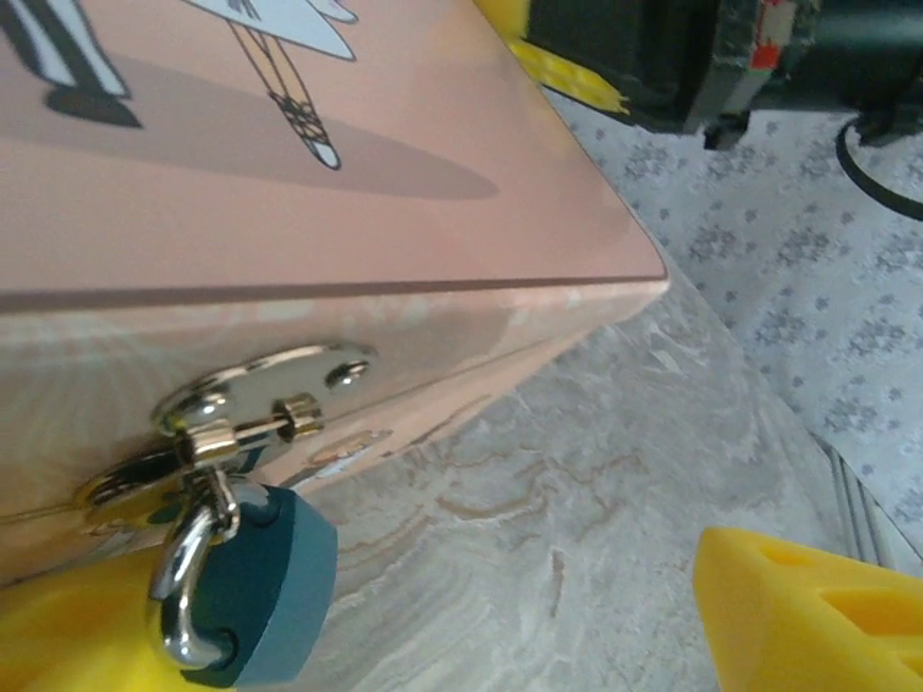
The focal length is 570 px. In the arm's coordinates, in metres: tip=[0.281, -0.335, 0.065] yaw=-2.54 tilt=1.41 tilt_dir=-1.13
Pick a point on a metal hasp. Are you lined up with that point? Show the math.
Metal hasp: at (260, 397)
Going straight down, the gripper lands at: (313, 644)
Offset right in the picture ~ -0.045 m
Offset up in the picture ~ -0.003 m
Picture right, in the arm's axes = (cos(yaw), sin(yaw)) = (cos(-2.54), sin(-2.54)) = (-0.824, -0.566)
Picture up, in the arm's axes = (-sin(yaw), cos(yaw)) = (0.566, -0.824)
Move = offset right * picture right + offset up * picture up = -0.045 * (-0.824, -0.566) + (-0.003) * (0.566, -0.824) = (0.035, 0.028) m
New position = tip + move = (0.281, -0.335) + (0.035, 0.028) = (0.316, -0.307) m
Distance to move = sqrt(0.035**2 + 0.028**2) = 0.045 m
Lined up (within 0.02 m)? 0.045 >= 0.02, so no
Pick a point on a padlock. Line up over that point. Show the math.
Padlock: at (260, 584)
Going straight down, the gripper lands at: (313, 644)
Offset right in the picture ~ -0.031 m
Offset up in the picture ~ -0.014 m (measured in the arm's xy plane; from this camera angle, the point appears above the landing spot)
Picture right, in the arm's axes = (cos(yaw), sin(yaw)) = (cos(-2.54), sin(-2.54)) = (-0.824, -0.566)
Picture up, in the arm's axes = (-sin(yaw), cos(yaw)) = (0.566, -0.824)
Move = offset right * picture right + offset up * picture up = -0.031 * (-0.824, -0.566) + (-0.014) * (0.566, -0.824) = (0.018, 0.029) m
New position = tip + move = (0.281, -0.335) + (0.018, 0.029) = (0.299, -0.306) m
Distance to move = sqrt(0.018**2 + 0.029**2) = 0.034 m
Already lined up (within 0.02 m)? 0.034 >= 0.02, so no
